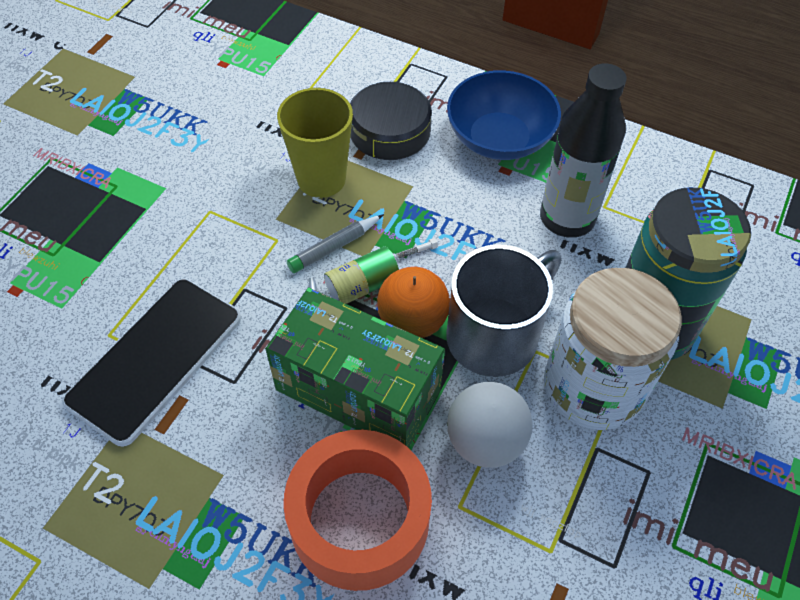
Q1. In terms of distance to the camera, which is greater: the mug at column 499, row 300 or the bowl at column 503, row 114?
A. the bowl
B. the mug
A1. A

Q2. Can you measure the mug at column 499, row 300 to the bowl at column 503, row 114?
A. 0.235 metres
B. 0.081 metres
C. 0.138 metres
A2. A

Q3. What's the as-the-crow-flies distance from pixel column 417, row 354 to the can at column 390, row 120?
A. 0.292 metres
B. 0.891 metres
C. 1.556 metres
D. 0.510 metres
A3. A

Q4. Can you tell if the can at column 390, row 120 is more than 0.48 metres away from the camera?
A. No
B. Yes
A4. B

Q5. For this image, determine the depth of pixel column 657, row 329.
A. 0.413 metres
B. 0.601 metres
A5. B

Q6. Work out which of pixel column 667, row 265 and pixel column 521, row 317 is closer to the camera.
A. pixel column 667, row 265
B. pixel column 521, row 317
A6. A

